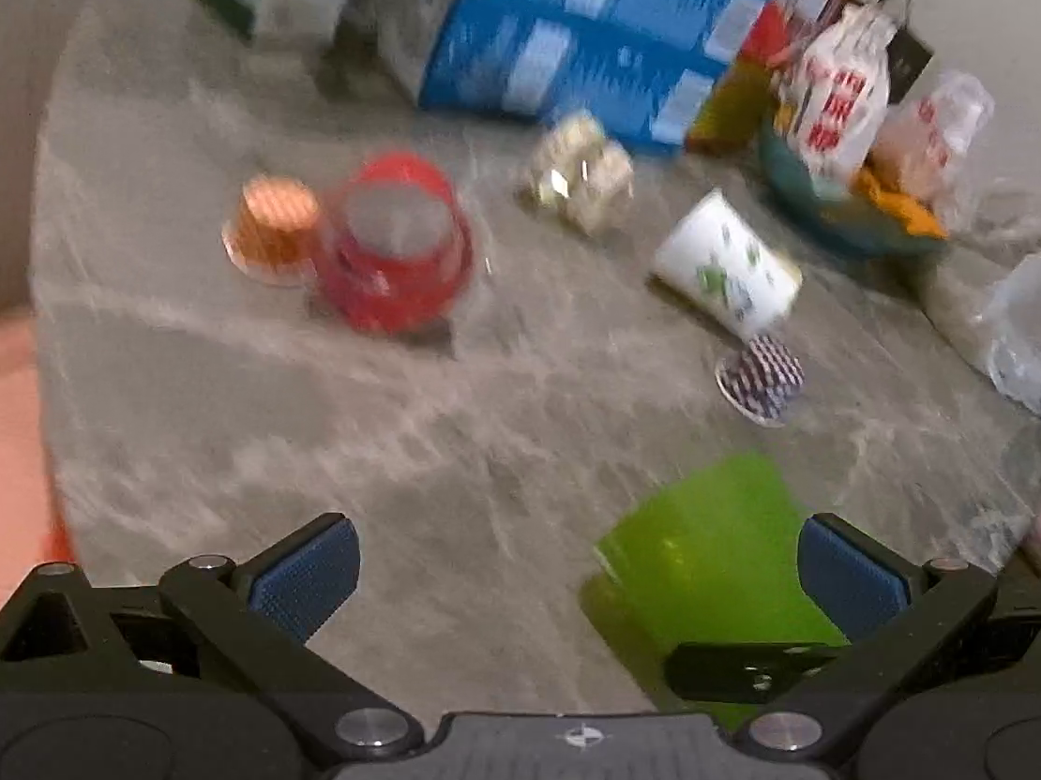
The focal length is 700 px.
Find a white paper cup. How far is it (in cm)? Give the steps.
Position in the image: (715, 260)
Opposite edges: (679, 225), (776, 321)
Span in pixels = √((776 - 679)² + (321 - 225)²) = 136 px
Real span ≈ 8.3 cm
Distance from the camera = focal length × real span / span in pixels = 700 × 8.3 / 136 = 42.7 cm
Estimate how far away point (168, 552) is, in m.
0.183
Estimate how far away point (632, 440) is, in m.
0.323
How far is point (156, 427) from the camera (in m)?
0.212
